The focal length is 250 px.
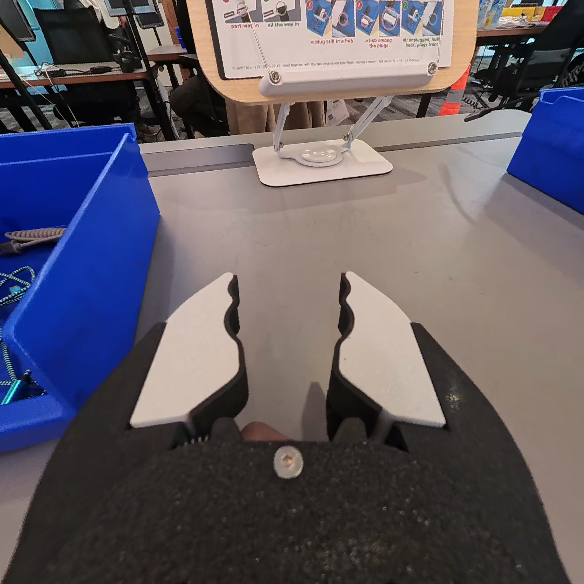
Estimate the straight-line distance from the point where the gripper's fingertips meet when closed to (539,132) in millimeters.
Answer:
446

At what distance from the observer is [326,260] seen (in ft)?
0.876

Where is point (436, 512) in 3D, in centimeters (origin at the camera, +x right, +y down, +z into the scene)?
(2.5, 3.8, 4.3)

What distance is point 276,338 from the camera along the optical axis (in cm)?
20.5

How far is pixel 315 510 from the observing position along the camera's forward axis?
43mm

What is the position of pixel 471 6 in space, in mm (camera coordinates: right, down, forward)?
(217, -345, 296)

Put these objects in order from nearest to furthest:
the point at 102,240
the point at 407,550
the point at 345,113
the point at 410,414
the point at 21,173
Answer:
the point at 407,550
the point at 410,414
the point at 102,240
the point at 21,173
the point at 345,113

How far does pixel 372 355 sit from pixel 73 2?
335.9cm

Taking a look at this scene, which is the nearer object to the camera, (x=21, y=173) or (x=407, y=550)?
(x=407, y=550)

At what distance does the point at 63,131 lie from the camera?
26.0cm

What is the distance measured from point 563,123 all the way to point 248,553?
0.508m

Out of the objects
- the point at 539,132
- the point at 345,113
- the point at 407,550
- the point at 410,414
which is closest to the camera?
the point at 407,550

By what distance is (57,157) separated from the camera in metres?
0.272

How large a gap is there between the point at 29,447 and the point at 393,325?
9.15 inches

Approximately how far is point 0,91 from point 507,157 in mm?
2904

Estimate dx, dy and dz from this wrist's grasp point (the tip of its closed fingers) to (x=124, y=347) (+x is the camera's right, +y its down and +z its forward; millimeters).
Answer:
(-125, 51, 42)

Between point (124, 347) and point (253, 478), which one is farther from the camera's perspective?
point (124, 347)

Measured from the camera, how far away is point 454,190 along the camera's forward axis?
0.361 metres

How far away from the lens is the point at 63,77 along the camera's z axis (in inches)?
61.26

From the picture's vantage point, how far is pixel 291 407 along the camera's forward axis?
0.554 feet

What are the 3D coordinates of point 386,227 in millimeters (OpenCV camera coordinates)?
(118, -81, 306)

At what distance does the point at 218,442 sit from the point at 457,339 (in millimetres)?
210

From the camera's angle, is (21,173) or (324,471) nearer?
(324,471)

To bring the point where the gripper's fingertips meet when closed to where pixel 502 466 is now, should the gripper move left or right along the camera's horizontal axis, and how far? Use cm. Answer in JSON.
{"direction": "right", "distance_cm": 4.6}

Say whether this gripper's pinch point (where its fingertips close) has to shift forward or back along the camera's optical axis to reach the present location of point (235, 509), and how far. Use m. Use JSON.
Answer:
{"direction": "back", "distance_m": 0.100}

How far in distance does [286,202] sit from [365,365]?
0.319 m

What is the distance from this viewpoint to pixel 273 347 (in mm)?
199
